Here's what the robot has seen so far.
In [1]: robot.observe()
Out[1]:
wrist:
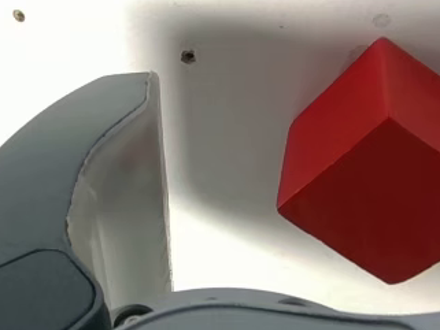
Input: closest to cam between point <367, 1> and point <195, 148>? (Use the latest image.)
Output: point <367, 1>
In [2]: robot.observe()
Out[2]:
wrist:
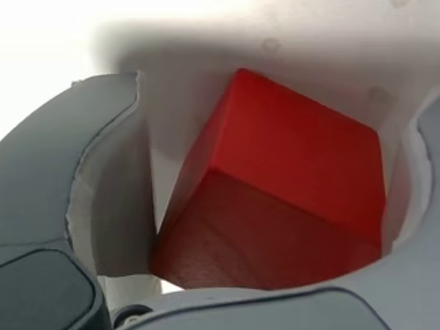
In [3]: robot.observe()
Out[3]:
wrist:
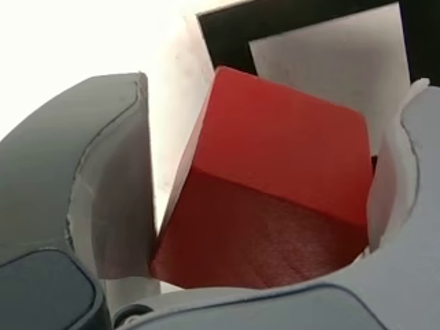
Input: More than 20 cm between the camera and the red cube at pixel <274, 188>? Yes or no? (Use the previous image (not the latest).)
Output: no
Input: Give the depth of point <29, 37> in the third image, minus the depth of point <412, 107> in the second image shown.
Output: 10.0 cm
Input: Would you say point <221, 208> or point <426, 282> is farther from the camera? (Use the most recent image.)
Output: point <221, 208>
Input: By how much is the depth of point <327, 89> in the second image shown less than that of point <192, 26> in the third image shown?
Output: 9.4 cm
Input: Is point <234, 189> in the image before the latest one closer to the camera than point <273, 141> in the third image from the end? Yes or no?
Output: yes
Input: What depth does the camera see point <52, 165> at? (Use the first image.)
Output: 8.9 cm
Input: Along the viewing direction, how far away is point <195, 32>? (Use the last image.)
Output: 23.0 cm
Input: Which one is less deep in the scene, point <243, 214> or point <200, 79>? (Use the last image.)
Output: point <243, 214>
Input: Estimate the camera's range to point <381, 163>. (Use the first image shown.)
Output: 12.5 cm
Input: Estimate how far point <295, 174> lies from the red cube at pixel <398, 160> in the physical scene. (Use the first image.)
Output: 2.9 cm
